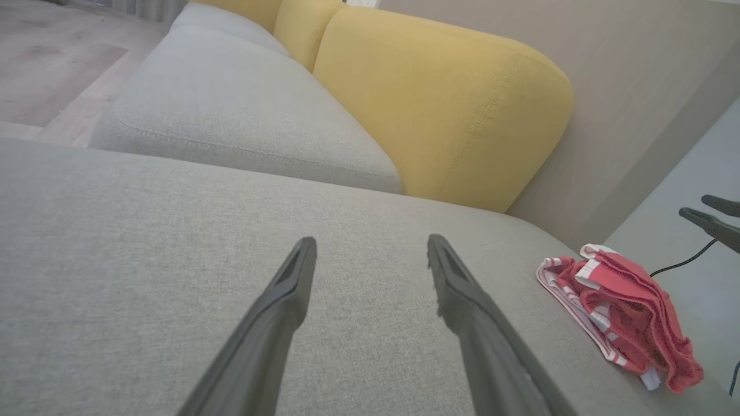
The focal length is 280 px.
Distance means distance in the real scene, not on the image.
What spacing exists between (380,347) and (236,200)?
0.615 feet

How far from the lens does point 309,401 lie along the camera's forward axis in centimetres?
14.7

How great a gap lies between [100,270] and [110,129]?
13.73 inches

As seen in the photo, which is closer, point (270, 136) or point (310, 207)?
point (310, 207)

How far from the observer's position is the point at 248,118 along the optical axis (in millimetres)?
496

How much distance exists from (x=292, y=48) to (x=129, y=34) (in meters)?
1.285

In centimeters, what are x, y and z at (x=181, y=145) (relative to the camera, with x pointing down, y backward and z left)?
(-11.0, -40.9, 27.7)

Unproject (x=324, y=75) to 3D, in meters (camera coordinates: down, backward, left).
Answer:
(-0.642, -1.239, 0.199)

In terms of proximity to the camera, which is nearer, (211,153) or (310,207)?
(310,207)

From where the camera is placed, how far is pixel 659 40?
548 mm

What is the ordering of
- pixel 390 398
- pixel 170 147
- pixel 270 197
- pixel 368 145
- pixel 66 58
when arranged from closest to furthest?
pixel 390 398 → pixel 270 197 → pixel 170 147 → pixel 368 145 → pixel 66 58

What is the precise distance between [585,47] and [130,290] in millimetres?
963

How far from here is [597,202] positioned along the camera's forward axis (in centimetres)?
63.7

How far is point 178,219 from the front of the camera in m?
0.215

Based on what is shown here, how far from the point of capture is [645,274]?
307 mm

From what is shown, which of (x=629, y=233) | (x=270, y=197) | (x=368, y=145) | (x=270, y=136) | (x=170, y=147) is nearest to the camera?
(x=270, y=197)

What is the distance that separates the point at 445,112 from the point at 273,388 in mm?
648

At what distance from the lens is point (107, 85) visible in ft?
3.798

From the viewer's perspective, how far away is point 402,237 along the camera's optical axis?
0.315 m

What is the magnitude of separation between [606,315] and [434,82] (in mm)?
567

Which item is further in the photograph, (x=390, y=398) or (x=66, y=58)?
(x=66, y=58)

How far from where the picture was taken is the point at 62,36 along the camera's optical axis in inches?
55.80

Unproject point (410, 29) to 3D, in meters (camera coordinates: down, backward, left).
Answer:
(-0.539, -0.781, -0.115)
